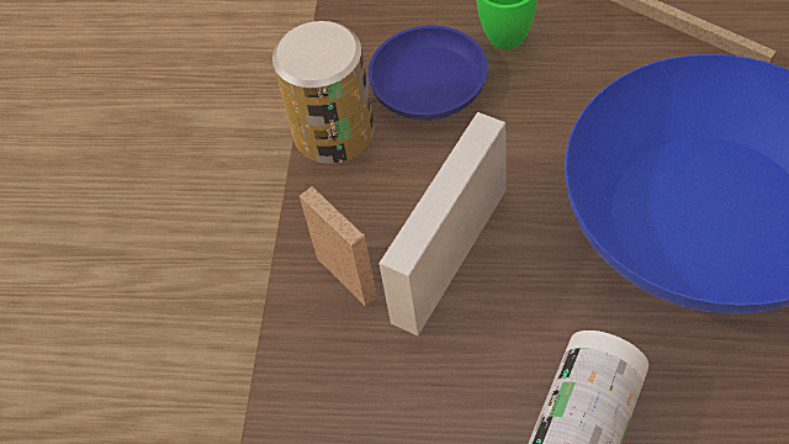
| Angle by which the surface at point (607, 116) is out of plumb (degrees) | 29 |
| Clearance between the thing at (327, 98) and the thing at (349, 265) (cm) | 8.8 |
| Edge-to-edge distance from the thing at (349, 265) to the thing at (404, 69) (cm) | 14.5 |
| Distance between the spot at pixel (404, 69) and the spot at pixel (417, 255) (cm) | 28.0 |
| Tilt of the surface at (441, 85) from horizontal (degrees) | 0 |
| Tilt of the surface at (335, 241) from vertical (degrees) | 0 |
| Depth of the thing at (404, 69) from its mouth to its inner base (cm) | 1.7 |
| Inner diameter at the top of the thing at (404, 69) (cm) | 10.3 |
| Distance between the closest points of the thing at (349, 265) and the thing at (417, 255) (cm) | 2.2 |
